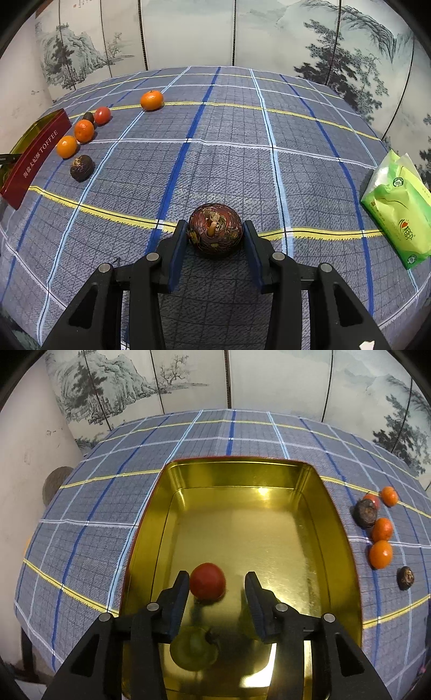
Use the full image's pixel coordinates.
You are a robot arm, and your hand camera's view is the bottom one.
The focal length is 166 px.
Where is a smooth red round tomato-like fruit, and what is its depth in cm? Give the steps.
Location: (208, 582)
Edge pixels: (192, 594), (223, 573)
Size in the image = sqrt((223 - 192)**2 + (594 - 573)**2) = 37 px
Actual size ~ 3.0 cm
Depth = focal length * actual size / size in the image = 166 * 3.0 / 37 = 13.5 cm
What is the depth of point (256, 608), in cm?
8.4
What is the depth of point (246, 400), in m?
0.608
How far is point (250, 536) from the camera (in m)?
0.172
